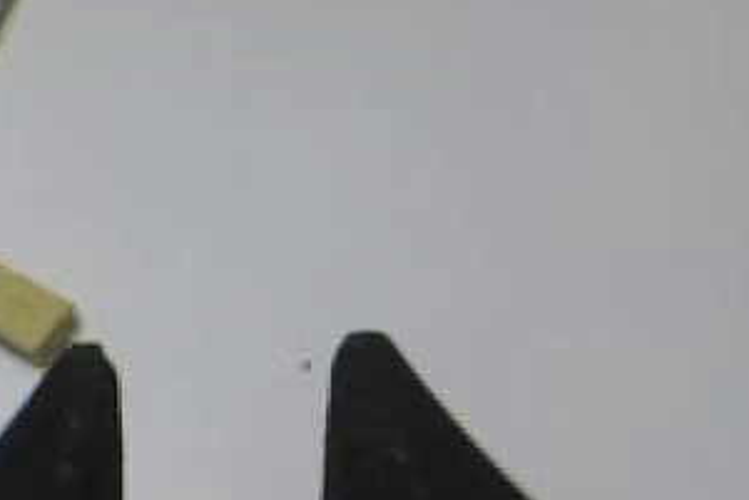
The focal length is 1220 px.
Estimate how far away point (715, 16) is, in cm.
45.4
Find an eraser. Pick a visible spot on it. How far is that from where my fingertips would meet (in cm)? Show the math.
Where the fingertips would meet: at (225, 439), depth ~ 12.1 cm
Eraser: at (18, 314), depth ~ 37.6 cm
Ahead = object depth - fingertip depth = 37.6 - 12.1 = 25.5 cm
Right of the fingertips ~ -6.6 cm
Down from the fingertips ~ 1.5 cm
Total distance = sqrt(ahead**2 + right**2 + down**2) = sqrt(25.5**2 + (-6.6)**2 + 1.5**2) = 26.4 cm
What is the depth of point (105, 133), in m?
0.431
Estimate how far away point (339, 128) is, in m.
0.429
